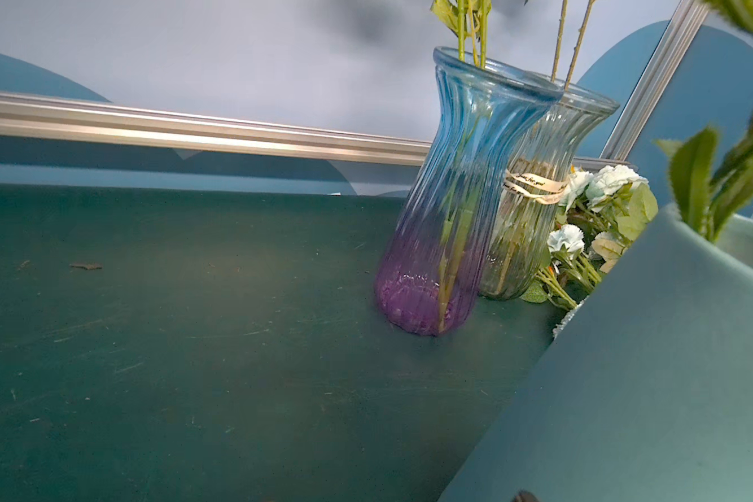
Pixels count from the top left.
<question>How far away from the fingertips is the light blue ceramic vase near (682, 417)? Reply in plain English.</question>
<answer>The light blue ceramic vase near (682, 417) lies roughly 81 mm from the fingertips.</answer>
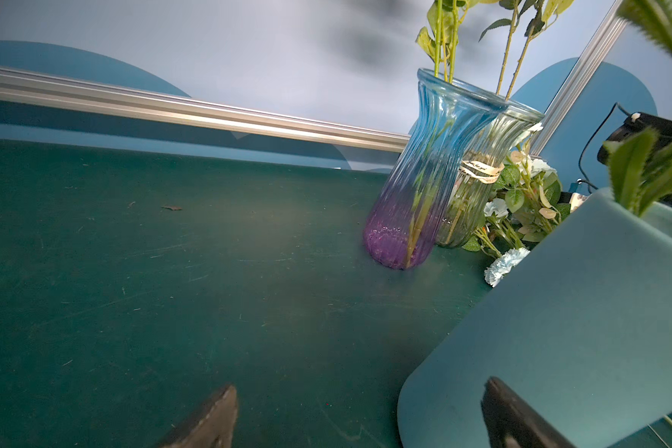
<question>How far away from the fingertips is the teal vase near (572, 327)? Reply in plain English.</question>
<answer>The teal vase near (572, 327) lies roughly 89 mm from the fingertips.</answer>
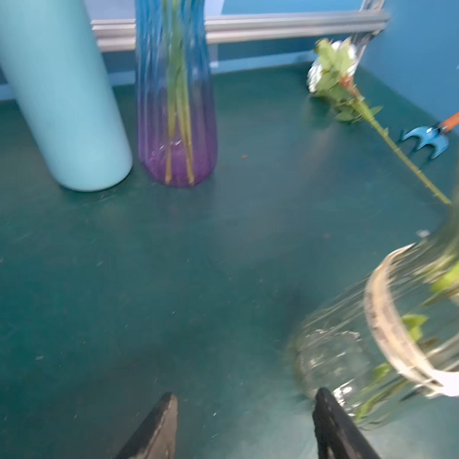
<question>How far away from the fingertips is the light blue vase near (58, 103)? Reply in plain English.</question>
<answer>The light blue vase near (58, 103) lies roughly 282 mm from the fingertips.</answer>
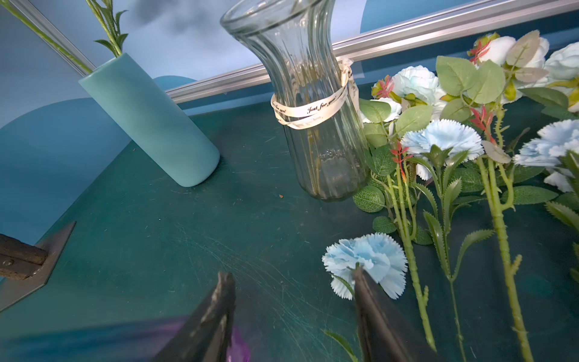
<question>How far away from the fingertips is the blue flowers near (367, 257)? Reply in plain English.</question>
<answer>The blue flowers near (367, 257) lies roughly 109 mm from the fingertips.</answer>
